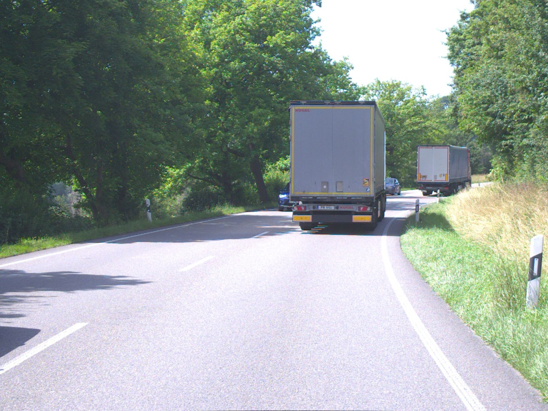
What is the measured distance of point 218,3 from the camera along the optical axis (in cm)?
6397

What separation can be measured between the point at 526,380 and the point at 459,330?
10.7ft

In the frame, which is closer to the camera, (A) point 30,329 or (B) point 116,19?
(A) point 30,329

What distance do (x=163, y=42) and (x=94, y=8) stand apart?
7794mm

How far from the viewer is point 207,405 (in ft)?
27.0

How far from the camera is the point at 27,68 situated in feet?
106

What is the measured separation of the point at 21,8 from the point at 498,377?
25329 millimetres

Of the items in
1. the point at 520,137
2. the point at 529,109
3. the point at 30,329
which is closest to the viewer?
the point at 30,329

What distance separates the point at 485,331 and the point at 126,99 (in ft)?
94.6

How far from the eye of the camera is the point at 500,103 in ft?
158

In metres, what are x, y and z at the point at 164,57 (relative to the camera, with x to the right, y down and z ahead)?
(-3.97, -5.31, 42.43)

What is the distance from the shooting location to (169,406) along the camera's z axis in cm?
818

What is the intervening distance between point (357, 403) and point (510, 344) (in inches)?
107

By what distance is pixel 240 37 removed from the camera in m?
60.7

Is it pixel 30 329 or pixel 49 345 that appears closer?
pixel 49 345

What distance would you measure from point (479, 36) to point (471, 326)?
1761 inches

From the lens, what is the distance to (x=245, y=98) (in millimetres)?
61733

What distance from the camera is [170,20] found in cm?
4576

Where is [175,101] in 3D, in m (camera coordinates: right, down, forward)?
(-4.04, -4.23, 48.32)

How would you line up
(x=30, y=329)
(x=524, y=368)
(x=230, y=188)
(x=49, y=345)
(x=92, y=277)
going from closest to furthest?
1. (x=524, y=368)
2. (x=49, y=345)
3. (x=30, y=329)
4. (x=92, y=277)
5. (x=230, y=188)

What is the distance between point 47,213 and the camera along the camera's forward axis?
35299mm

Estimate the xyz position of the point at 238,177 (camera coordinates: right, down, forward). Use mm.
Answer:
(-2021, -1593, 66391)

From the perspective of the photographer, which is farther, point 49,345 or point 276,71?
point 276,71
